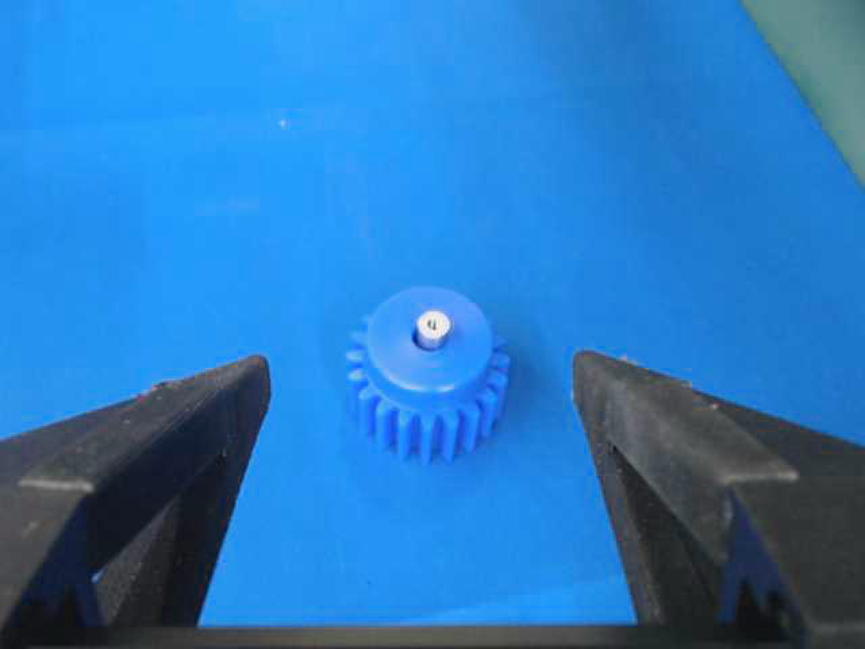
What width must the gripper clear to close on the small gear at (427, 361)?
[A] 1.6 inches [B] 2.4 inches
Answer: B
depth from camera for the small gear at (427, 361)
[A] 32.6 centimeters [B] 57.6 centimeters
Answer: A
